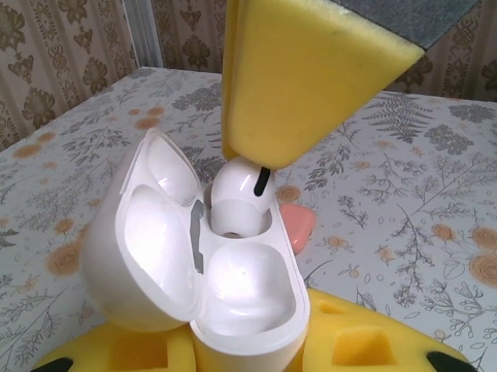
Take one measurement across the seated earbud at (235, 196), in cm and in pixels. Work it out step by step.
Physical size ≈ 1.5 cm
Edge pixels: (212, 194), (272, 201)
Size in the image = sqrt((272 - 212)^2 + (201 - 194)^2) = 60 px
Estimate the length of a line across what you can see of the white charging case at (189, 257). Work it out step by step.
Physical size ≈ 4.3 cm
Edge pixels: (109, 188), (300, 354)
Size in the image = sqrt((300 - 109)^2 + (354 - 188)^2) = 253 px
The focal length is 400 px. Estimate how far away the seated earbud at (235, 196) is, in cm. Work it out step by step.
Depth = focal length * physical size / size in the image = 400 * 1.5 / 60 = 10.0 cm
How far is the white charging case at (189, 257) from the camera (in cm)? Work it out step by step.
Depth = focal length * physical size / size in the image = 400 * 4.3 / 253 = 6.8 cm
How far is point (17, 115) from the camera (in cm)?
63.9
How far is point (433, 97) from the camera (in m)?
0.626
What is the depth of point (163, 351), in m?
0.066
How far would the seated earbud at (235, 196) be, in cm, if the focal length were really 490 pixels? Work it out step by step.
Depth = focal length * physical size / size in the image = 490 * 1.5 / 60 = 12.2 cm
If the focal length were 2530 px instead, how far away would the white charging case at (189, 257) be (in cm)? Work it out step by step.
Depth = focal length * physical size / size in the image = 2530 * 4.3 / 253 = 43.0 cm
